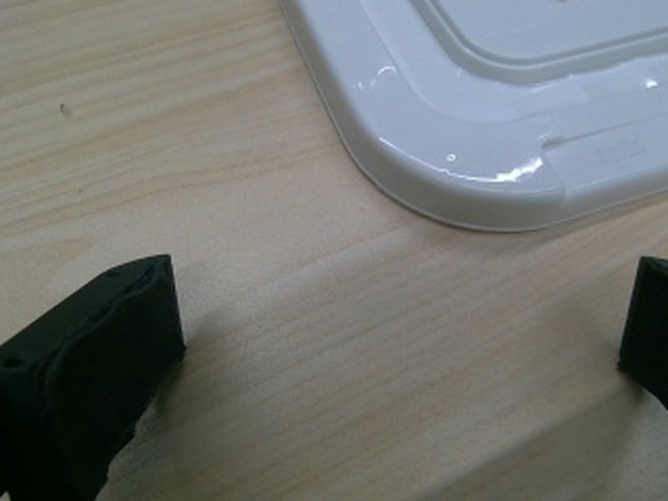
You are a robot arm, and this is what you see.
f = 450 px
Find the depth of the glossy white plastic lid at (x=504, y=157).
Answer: 10.2 centimeters
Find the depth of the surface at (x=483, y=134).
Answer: 10.5 centimeters
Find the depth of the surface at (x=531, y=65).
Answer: 11.7 centimeters
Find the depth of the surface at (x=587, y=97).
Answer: 11.6 centimeters
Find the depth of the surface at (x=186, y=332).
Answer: 10.1 centimeters
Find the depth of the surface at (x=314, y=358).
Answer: 9.7 centimeters
